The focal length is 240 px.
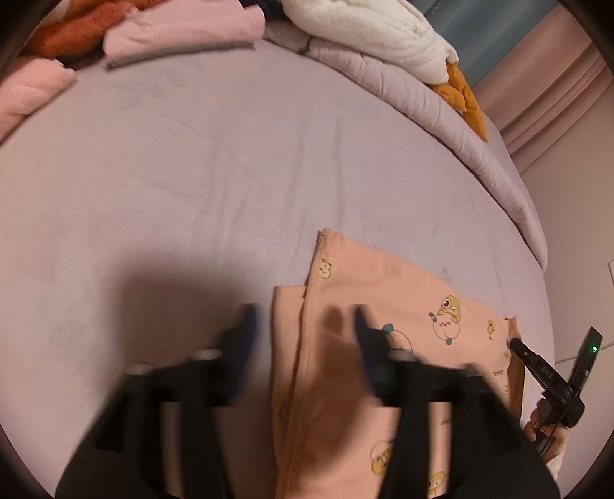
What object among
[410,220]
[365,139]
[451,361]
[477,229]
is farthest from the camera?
[477,229]

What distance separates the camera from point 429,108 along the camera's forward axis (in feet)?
1.221

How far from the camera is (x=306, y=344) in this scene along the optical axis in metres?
0.126

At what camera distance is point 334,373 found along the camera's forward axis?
12.3 centimetres

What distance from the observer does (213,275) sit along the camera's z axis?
124 millimetres

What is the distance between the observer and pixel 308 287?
0.470 feet

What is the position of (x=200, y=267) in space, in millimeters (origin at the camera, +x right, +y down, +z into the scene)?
(-60, 9, 123)

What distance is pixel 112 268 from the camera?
0.320 feet

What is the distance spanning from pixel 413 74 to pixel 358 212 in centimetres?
47.7

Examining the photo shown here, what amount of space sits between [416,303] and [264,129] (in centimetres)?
20.3

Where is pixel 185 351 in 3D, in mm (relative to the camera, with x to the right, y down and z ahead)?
(-62, 50, 100)

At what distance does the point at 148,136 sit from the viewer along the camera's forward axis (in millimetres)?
139

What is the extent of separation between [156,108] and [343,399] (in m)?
0.272

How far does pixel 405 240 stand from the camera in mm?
212

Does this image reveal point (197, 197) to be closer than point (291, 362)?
No

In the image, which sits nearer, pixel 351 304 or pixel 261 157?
pixel 351 304

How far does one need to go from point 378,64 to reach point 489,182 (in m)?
0.383

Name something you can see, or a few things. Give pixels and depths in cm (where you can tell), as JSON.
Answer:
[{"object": "mauve bed sheet", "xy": [191, 184], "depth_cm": 14.1}, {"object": "rust fluffy garment", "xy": [73, 30]}, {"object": "rolled mauve duvet", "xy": [460, 130], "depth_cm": 38.8}]
